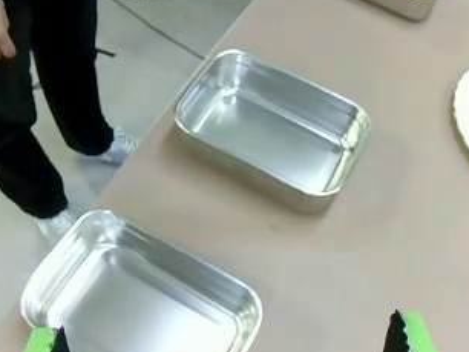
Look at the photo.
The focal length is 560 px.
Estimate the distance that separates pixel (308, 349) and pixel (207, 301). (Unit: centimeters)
Approx. 10.4 centimeters.
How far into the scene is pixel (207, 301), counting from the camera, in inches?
Approx. 19.7 inches.
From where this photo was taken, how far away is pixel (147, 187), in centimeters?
Approx. 56.6 centimeters.
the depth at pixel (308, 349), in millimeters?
Approx. 495 millimeters.
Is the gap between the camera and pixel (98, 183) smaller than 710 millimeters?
No.
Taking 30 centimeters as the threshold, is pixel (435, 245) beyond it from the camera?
Yes.
